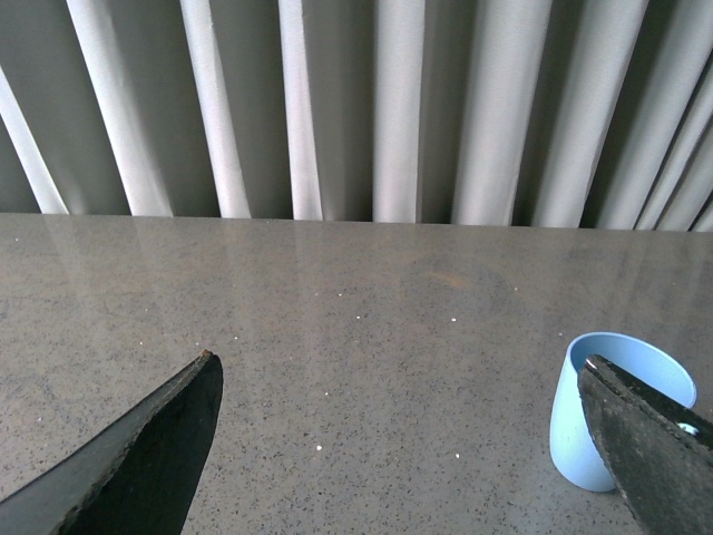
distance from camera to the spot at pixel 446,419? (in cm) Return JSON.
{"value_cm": 38.8}
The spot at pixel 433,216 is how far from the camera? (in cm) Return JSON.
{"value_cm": 73.9}
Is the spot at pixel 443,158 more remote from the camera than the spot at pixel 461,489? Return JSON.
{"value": true}
